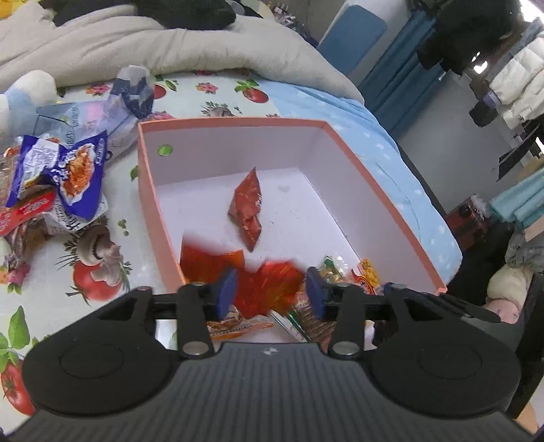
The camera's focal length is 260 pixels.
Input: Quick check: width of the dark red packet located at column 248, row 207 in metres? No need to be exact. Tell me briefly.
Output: I'd put it at 0.05 meters.
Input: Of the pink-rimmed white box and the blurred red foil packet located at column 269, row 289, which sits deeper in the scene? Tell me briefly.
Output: My answer is the pink-rimmed white box.
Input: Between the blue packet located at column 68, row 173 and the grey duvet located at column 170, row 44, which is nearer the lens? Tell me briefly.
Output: The closer one is the blue packet.
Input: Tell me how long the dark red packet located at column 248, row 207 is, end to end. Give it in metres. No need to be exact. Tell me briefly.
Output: It comes to about 0.09 meters.
